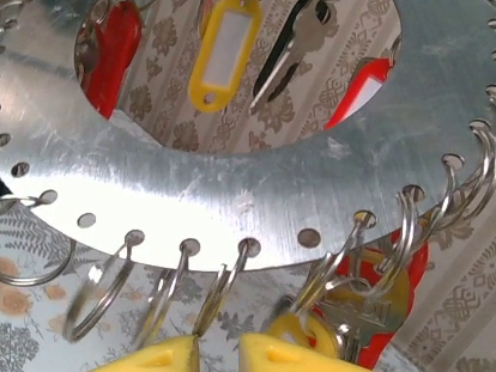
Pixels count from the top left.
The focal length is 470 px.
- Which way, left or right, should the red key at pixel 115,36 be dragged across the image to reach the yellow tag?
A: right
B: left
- A
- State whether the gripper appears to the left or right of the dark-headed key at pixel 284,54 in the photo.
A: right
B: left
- B
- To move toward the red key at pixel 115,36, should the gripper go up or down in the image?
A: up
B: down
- A
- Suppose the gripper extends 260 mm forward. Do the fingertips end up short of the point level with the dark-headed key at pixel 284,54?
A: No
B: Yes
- A
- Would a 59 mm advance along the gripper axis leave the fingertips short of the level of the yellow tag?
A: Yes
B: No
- A
